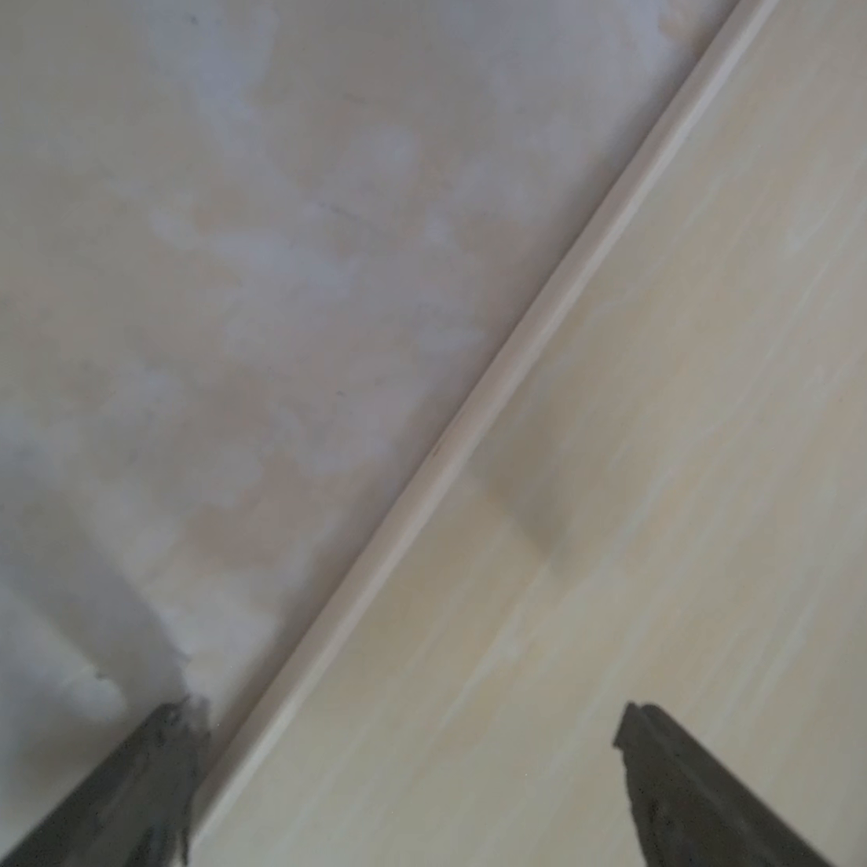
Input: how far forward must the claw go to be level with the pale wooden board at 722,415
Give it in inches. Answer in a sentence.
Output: Along the gripper's pointing direction, the pale wooden board at 722,415 lies ahead of the fingertips by 2.4 inches.
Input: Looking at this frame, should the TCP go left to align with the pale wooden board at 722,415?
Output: No.
